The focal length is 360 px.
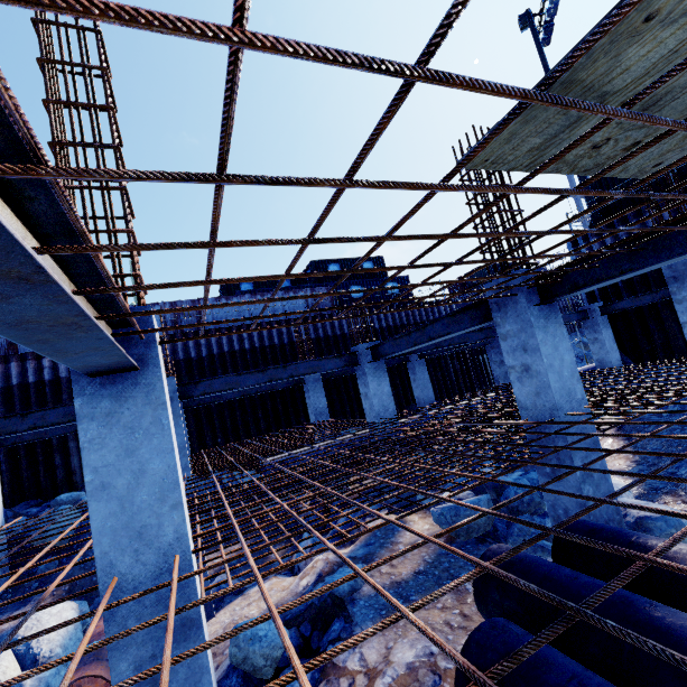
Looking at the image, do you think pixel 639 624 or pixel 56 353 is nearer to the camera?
pixel 56 353

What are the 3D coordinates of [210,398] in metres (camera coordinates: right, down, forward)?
(-4.67, 1.92, 12.60)

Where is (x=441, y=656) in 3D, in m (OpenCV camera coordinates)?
(1.14, 3.63, 4.16)

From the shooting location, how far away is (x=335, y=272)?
226 centimetres

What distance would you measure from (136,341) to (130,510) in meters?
1.29

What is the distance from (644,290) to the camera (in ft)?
46.0

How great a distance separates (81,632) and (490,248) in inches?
423

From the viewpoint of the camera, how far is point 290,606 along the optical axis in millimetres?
1780

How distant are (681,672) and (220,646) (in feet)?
20.2

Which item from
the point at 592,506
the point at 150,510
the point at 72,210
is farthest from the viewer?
the point at 150,510

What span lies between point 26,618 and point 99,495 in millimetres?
734

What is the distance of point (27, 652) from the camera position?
659 centimetres

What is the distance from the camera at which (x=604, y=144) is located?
5.93 ft

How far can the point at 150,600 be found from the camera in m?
2.61

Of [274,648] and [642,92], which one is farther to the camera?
[274,648]

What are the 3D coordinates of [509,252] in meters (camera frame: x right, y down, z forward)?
(1.33, -0.73, 2.87)

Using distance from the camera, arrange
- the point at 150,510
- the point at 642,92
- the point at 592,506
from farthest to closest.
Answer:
the point at 150,510 → the point at 592,506 → the point at 642,92

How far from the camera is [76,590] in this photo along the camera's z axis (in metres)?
9.19

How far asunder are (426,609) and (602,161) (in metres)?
5.76

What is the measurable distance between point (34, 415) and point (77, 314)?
23.9 ft

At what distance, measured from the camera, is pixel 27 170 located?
919 mm

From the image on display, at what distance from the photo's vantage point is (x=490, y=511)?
2.23 metres

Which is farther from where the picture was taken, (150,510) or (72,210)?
(150,510)
